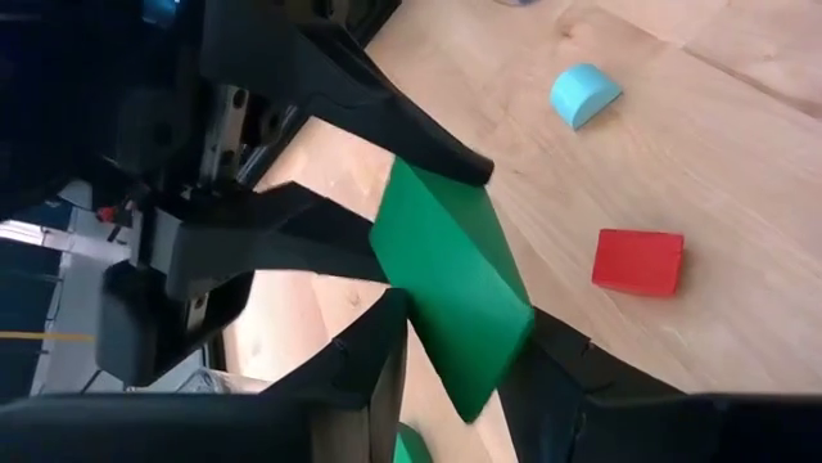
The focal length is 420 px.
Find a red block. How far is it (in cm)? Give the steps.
Location: (637, 263)
Edge pixels: (634, 292), (641, 232)
Span in the image = sqrt((641 - 634)^2 + (292 - 232)^2) = 60 px
Actual span ≈ 3.0 cm
Distance = focal length * actual span / span in the image = 420 * 3.0 / 60 = 21.0 cm
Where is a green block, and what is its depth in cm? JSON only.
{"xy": [438, 237], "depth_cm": 9.9}
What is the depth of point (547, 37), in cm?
30.9
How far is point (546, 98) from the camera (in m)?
0.294
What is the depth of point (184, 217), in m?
0.126
